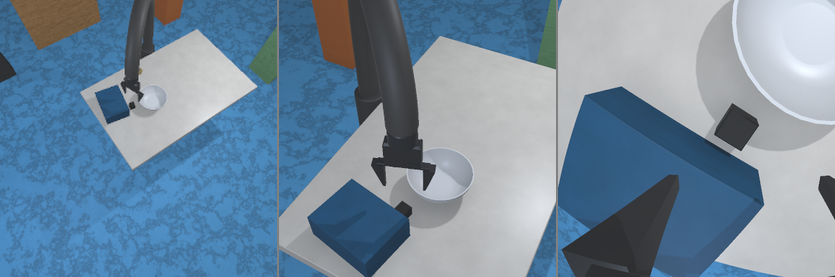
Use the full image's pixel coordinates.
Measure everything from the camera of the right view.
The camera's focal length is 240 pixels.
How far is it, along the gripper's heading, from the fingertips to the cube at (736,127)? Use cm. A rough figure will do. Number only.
9
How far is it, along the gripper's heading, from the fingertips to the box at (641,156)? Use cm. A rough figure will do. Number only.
5
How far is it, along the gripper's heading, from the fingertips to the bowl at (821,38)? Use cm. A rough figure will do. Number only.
11
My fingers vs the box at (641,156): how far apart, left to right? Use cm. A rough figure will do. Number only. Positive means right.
-8
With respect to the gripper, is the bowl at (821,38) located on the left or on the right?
right
